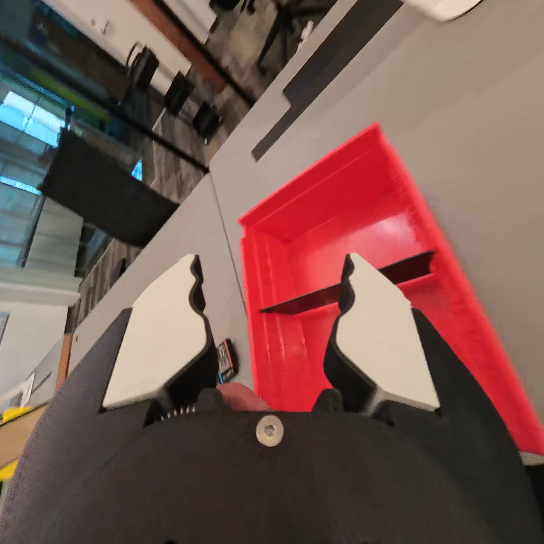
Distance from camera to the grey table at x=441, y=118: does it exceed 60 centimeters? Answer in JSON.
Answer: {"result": false}
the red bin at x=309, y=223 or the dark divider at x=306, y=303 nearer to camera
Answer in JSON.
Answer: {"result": "dark divider"}
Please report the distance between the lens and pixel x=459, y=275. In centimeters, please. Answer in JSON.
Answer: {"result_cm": 16.1}
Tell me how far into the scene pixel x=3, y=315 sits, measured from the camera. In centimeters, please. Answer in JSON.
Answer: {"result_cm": 358.1}
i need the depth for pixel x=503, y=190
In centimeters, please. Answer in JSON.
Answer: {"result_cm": 23.7}
